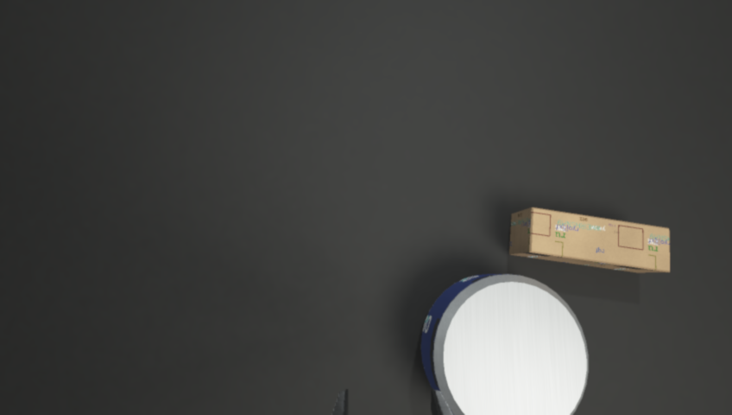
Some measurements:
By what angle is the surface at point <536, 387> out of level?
around 0 deg
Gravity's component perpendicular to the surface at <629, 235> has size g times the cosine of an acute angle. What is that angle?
around 0 deg
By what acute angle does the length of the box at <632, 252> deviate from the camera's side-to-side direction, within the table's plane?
around 7 deg
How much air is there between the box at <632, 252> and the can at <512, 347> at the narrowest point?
around 0.6 inches
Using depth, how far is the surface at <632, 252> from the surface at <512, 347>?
around 3.8 inches
